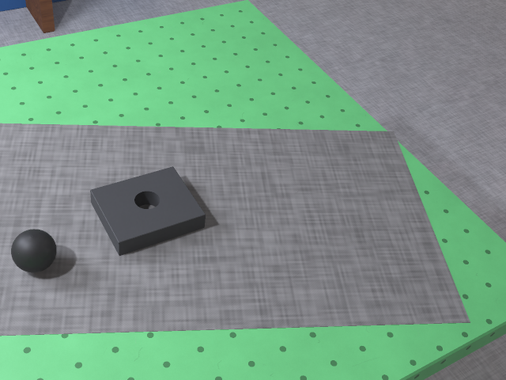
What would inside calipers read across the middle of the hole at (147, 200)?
1.0 in

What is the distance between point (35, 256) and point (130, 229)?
3.6 in

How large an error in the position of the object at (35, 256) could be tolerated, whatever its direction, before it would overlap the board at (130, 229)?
2.1 in

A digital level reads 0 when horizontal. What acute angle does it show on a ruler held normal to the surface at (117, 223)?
90°

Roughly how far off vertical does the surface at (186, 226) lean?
0°

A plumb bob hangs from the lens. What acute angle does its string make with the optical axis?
46°

